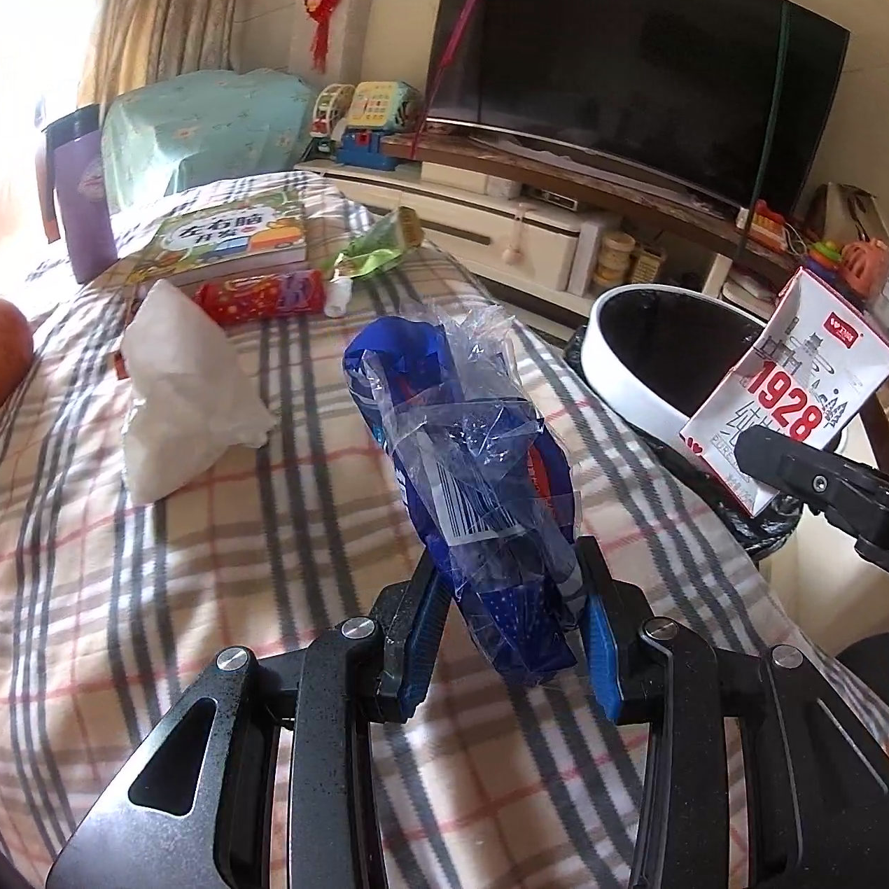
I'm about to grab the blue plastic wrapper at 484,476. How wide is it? About 38 millimetres.
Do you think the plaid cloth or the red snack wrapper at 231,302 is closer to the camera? The plaid cloth.
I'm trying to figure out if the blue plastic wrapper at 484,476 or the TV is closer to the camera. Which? The blue plastic wrapper.
